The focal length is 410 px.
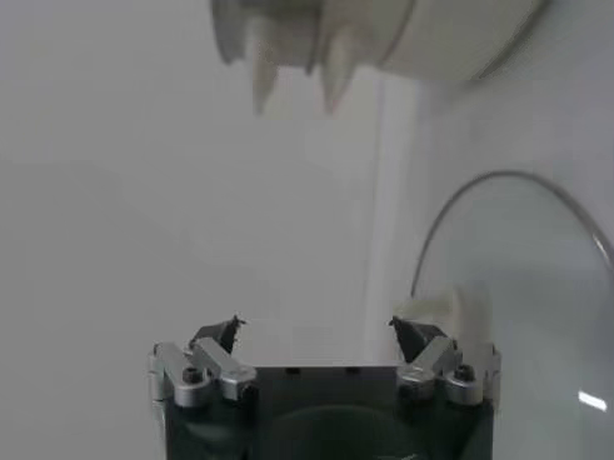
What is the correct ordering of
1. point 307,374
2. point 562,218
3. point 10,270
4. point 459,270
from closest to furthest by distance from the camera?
point 307,374, point 562,218, point 459,270, point 10,270

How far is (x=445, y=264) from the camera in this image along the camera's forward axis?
377 millimetres

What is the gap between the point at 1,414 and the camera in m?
0.533

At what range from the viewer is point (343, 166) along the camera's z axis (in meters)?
0.645

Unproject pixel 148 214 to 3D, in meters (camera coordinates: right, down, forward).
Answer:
(-0.225, -0.022, 0.574)

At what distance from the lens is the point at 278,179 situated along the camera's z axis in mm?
625

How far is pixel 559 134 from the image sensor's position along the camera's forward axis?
0.251 m

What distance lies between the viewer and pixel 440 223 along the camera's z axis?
1.285 ft

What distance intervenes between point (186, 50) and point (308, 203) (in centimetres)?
28.4

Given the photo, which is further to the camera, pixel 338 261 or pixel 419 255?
pixel 338 261

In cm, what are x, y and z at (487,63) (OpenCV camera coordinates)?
(13.3, -12.4, 30.8)

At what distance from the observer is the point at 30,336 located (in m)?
0.538

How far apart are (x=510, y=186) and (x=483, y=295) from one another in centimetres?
8.4

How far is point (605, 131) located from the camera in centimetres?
21.9

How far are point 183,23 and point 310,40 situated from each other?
41.0 centimetres

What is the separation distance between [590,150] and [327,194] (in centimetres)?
43.4

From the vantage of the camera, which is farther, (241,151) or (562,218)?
(241,151)

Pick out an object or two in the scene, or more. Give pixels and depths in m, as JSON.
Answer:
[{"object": "lid", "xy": [543, 325], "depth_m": 0.250}]
